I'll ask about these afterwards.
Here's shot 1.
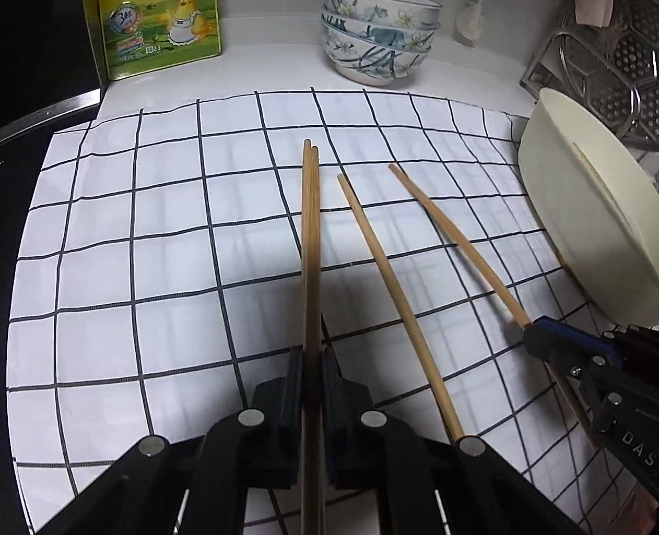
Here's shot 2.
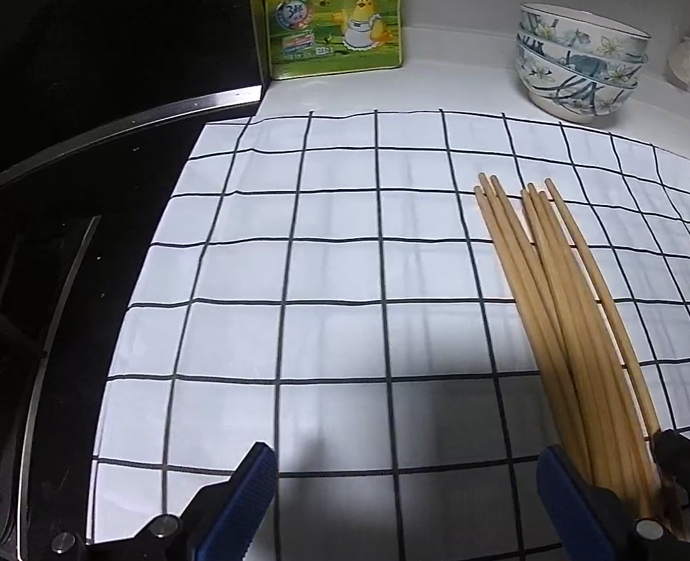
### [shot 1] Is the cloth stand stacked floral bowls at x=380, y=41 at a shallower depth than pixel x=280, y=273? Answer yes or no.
no

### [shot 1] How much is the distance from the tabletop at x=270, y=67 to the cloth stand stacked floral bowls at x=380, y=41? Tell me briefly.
Best guess: 4.6 in.

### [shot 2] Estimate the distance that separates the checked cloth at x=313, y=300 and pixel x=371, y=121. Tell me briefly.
Around 5.7 in, point to point.

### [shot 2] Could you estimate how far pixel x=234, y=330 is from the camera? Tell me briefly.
The camera is 6.8 in from pixel x=234, y=330.

